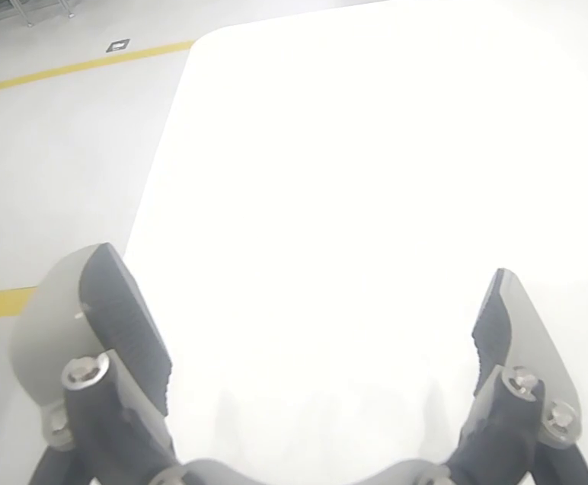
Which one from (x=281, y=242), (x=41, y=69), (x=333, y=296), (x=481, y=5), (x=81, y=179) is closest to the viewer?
(x=333, y=296)

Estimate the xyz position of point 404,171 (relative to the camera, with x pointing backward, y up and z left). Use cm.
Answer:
(-29.1, 5.7, -8.9)

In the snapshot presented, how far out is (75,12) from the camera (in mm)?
2699

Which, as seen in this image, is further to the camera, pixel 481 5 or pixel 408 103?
pixel 481 5

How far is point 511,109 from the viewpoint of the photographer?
12.28 inches

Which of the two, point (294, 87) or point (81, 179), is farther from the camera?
point (81, 179)

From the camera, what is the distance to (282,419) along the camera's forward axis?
0.198m

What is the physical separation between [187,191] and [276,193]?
8.2cm

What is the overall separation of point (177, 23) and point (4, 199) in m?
1.422

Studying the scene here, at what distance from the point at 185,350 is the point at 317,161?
0.186m

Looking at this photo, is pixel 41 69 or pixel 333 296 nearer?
pixel 333 296

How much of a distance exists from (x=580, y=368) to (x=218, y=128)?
0.350m

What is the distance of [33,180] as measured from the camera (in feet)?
5.090

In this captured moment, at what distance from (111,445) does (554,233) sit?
0.272 m

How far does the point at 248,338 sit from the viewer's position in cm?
23.1

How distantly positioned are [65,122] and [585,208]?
2084 millimetres

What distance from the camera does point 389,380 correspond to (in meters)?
0.199

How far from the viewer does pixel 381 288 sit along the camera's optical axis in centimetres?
23.4

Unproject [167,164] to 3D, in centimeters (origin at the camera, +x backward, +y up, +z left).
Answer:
(-35.2, 7.3, 11.9)

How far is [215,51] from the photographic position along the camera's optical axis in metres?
0.469

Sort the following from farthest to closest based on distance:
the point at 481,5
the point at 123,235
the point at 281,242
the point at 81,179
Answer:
the point at 81,179 > the point at 123,235 > the point at 481,5 > the point at 281,242

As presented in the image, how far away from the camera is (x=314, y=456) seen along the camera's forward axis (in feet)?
0.601

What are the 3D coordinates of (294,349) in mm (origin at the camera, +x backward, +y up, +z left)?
(-220, -65, 0)
